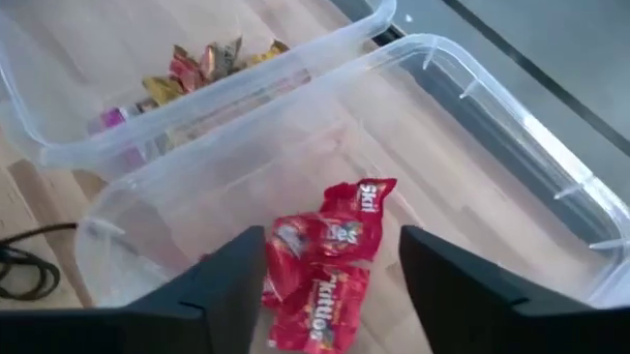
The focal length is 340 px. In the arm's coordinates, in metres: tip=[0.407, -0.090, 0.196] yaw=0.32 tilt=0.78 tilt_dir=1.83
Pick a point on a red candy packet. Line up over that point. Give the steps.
Red candy packet: pixel (316, 322)
Going straight down, the gripper lands at: (305, 296)
Gap right in the picture ~ 0.008 m
Gap up in the picture ~ -0.020 m
Picture right, in the arm's axes = (cos(yaw), sin(yaw)) = (cos(0.32), sin(0.32)) = (0.949, 0.315)
Picture up, in the arm's axes = (-sin(yaw), cos(yaw)) = (-0.315, 0.949)
Move = gap right * picture right + gap up * picture up = 0.008 * (0.949, 0.315) + (-0.020) * (-0.315, 0.949) = (0.014, -0.016) m
Goal = tip + move = (0.407, -0.090) + (0.014, -0.016) = (0.421, -0.106) m
Length of the move = sqrt(0.014**2 + (-0.016)**2) = 0.021 m
Lined up to begin with (within 0.02 m)? 0.021 >= 0.02, so no
